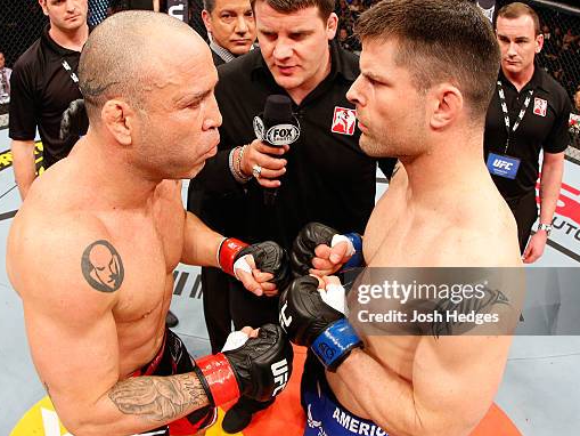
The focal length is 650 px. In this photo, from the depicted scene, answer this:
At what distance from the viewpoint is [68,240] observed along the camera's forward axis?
1.79 m

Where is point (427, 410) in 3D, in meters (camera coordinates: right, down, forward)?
(0.36, 0.51, 1.72)

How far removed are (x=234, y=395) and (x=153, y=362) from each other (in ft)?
1.50

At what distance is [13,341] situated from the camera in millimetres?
3762

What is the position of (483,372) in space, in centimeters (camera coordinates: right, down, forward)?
(50, 40, 167)

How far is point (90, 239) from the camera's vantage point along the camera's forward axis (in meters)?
1.83

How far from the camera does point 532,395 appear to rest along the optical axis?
3.58m

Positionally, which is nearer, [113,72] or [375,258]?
[113,72]

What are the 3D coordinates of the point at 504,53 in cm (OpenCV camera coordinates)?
(123, -95, 374)

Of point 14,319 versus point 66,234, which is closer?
point 66,234

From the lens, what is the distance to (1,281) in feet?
14.0

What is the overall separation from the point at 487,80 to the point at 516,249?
48cm

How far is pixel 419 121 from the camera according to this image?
1.86 meters

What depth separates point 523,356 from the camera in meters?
3.84

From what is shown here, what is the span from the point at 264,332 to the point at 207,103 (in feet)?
2.57

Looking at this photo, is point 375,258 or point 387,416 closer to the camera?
point 387,416

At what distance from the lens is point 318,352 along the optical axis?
197 cm

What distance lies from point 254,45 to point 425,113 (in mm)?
2402

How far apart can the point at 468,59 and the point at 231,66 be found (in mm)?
1317

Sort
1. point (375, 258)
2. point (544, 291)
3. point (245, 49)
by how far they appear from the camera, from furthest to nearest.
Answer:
point (544, 291) → point (245, 49) → point (375, 258)

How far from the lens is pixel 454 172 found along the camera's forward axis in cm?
189

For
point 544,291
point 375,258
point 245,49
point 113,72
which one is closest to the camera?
point 113,72

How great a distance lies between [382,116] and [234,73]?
110 centimetres
